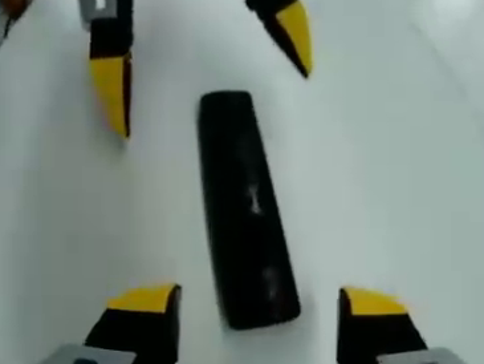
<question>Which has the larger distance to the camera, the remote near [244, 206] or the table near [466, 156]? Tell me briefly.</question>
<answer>The table, I'd say.</answer>
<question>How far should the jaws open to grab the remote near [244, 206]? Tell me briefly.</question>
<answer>Close to 42mm.</answer>
